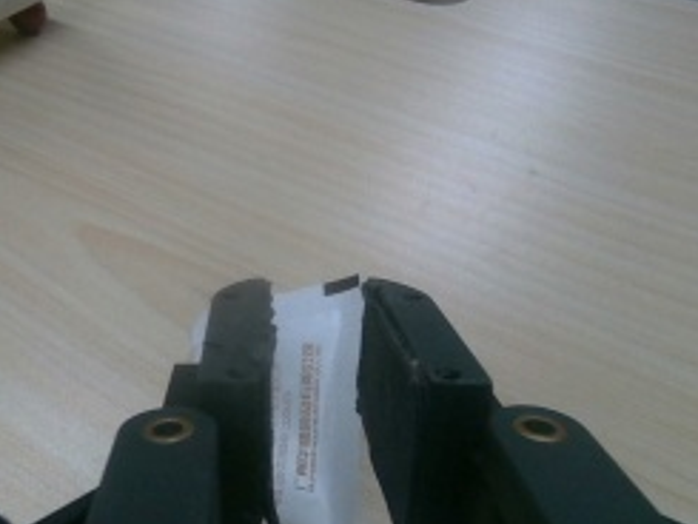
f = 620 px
[request] Judging by depth only, is pixel (217, 257) nearer to the viewer than pixel (451, 158)?
[reply] Yes
[request] Figure out whether pixel (468, 172) or pixel (386, 291) is nearer the camera.
[reply] Pixel (386, 291)
[request] For this image, is the camera closer to pixel (254, 138) or not, when compared with pixel (585, 343)?
[reply] No
[request] Camera-to-pixel (539, 155) range?
[reply] 10.1 inches
